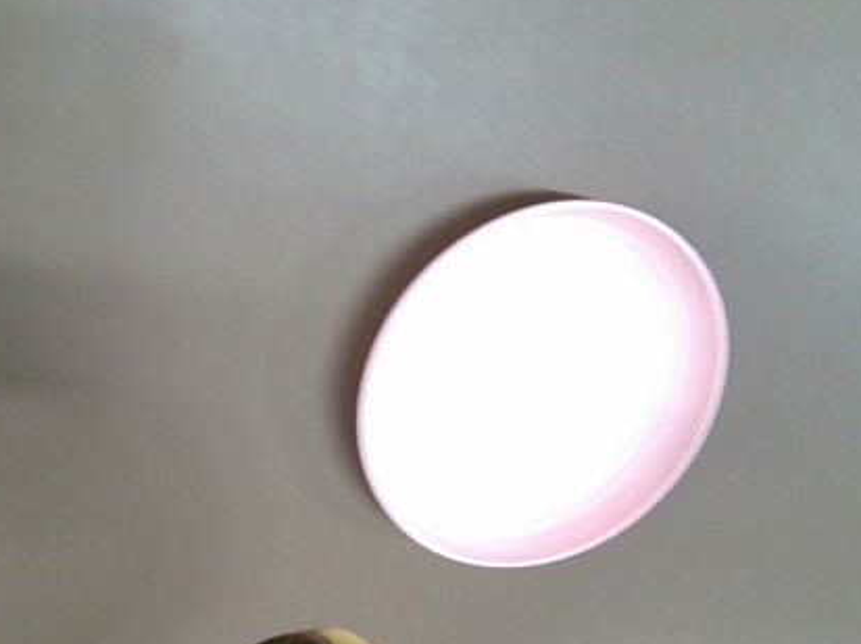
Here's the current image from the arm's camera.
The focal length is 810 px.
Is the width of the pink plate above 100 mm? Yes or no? yes
